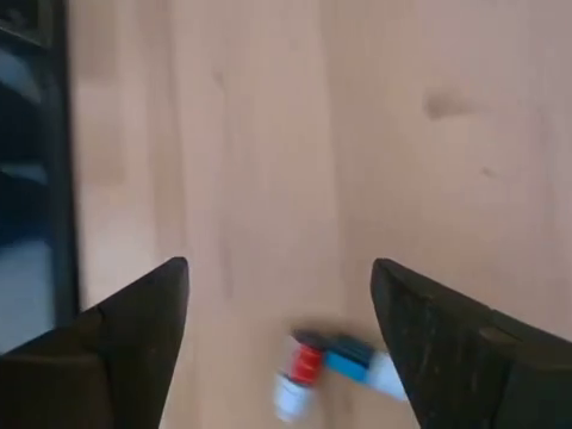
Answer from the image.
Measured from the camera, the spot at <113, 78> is 25.8 cm away.
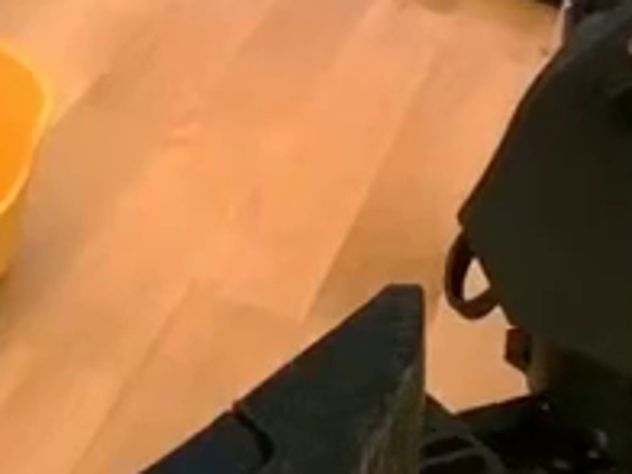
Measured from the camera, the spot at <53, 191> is 44.7 cm away.
